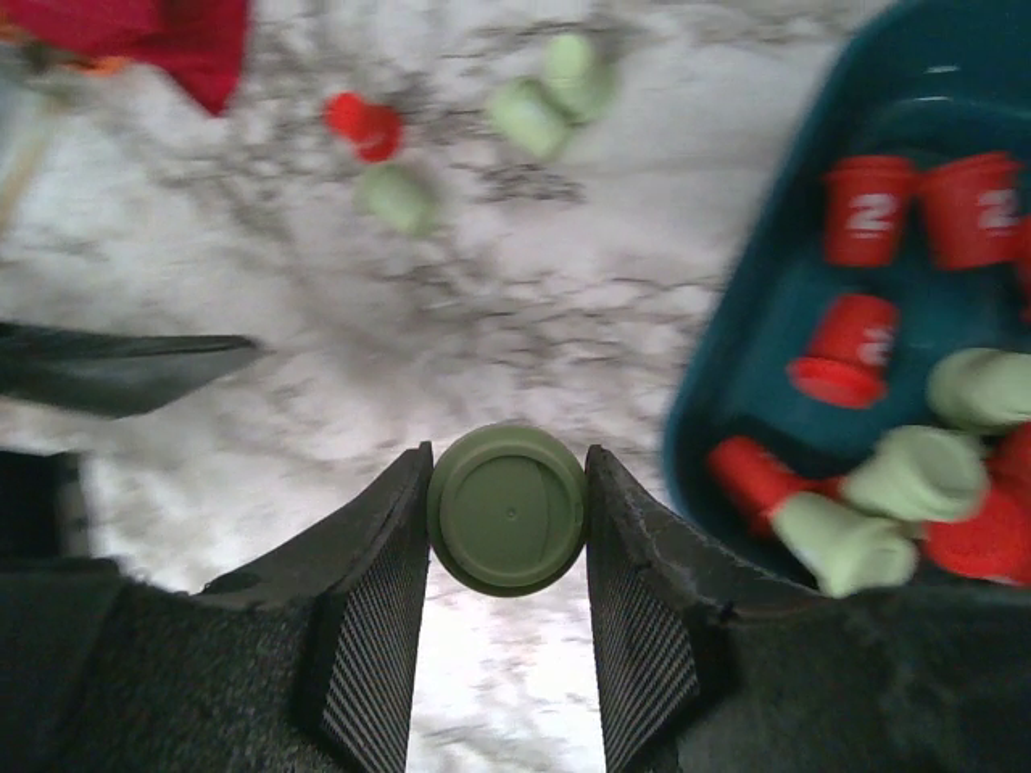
Longest side of the mint green capsule @ (521, 111) — how long in centimeters?
Answer:
4.6 centimeters
the green-lidded white cup @ (854, 551) or the dark teal plastic tray @ (928, 87) nearer to camera
Answer:
The green-lidded white cup
What's the 3D distance the green-lidded white cup @ (854, 551) to the dark teal plastic tray @ (928, 87) in centimeters?
Answer:
21.1 centimeters
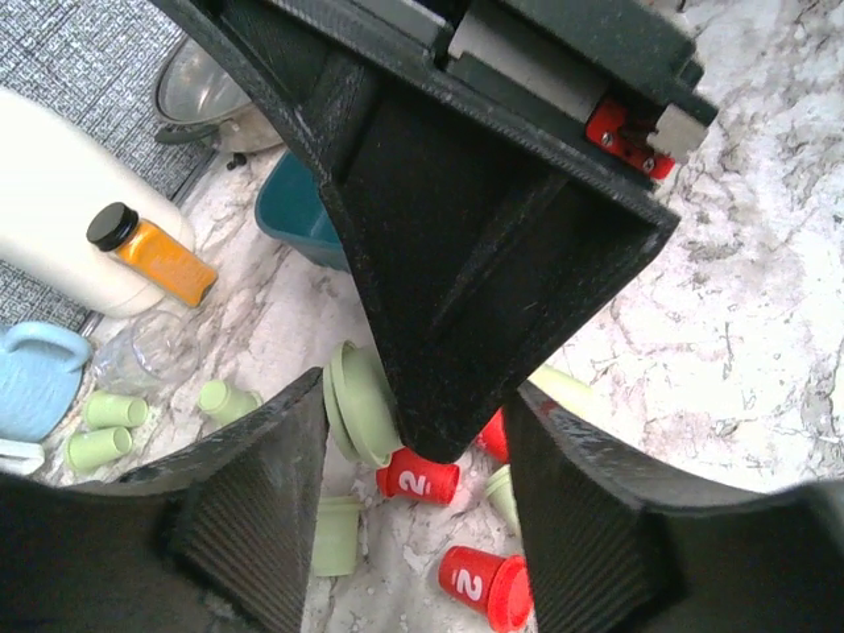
the amber bottle @ (141, 244) or the steel pot @ (201, 104) nearer to camera
Answer:
The amber bottle
What's the 3D distance the steel pot @ (201, 104) to the amber bottle @ (141, 244) in centimeters?
Answer:
26.0 centimeters
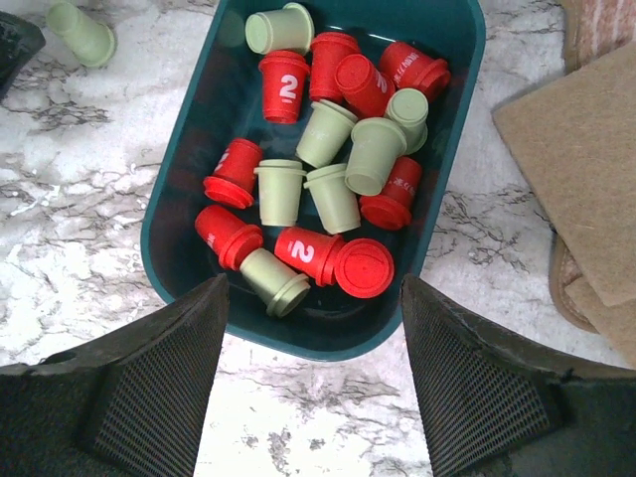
What's the 3D distance the dark teal storage basket @ (334, 327) to the green-lidded white cup @ (330, 124) in centimeters?
Answer:
13.7 centimeters
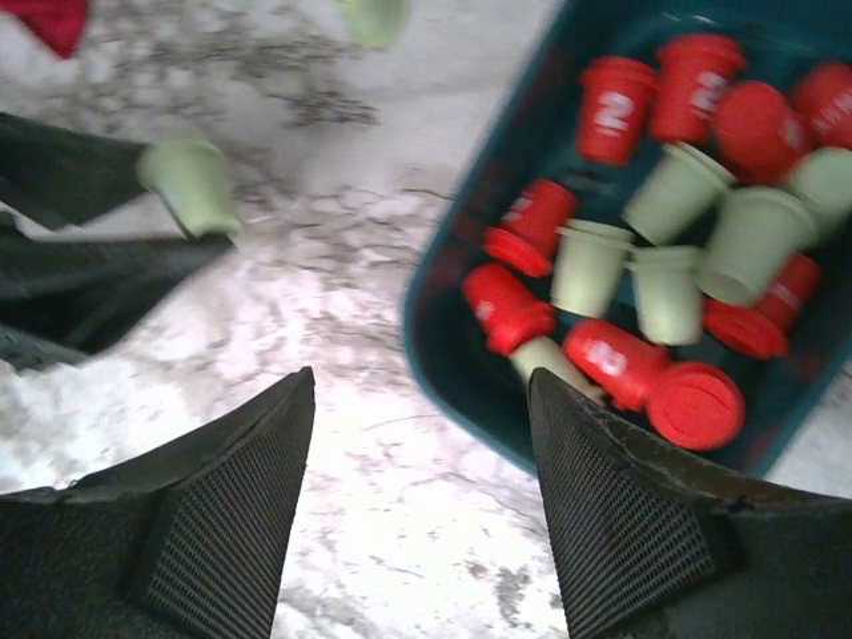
What's the 3D distance the green-lidded white cup @ (687, 180) to the dark teal storage basket @ (786, 36) in centimeters?
Answer:
9.0 centimeters
